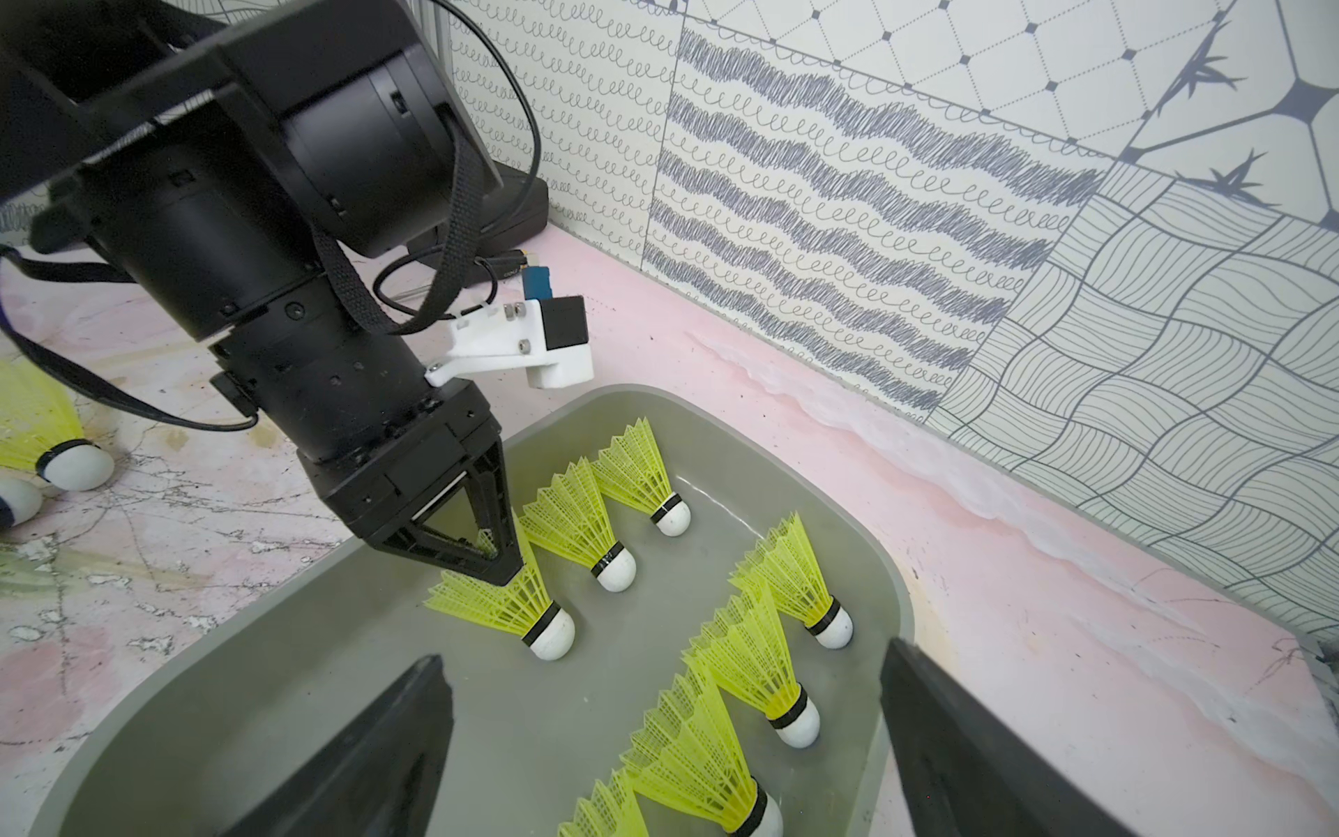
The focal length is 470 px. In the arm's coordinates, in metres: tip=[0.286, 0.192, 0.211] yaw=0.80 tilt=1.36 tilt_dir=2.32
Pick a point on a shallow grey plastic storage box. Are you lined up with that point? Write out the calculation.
Shallow grey plastic storage box: pixel (230, 716)
Where the gripper would land if lowered vertically: below the picture
Gap right in the picture ≈ -0.163 m
Gap up in the picture ≈ 0.039 m
Picture right, in the arm's axes = (cos(yaw), sin(yaw)) = (cos(0.80), sin(0.80)) = (0.697, 0.717)
Picture up, in the arm's axes = (-sin(yaw), cos(yaw)) = (-0.717, 0.697)
Move = gap right × picture right + gap up × picture up = -0.163 × (0.697, 0.717) + 0.039 × (-0.717, 0.697) = (-0.142, -0.090) m
New position = tip + move = (0.286, 0.192) + (-0.142, -0.090) = (0.144, 0.102) m
Distance to move = √((-0.142)² + (-0.090)²) = 0.168 m
Lined up (within 0.02 m)? 0.168 ≥ 0.02, so no
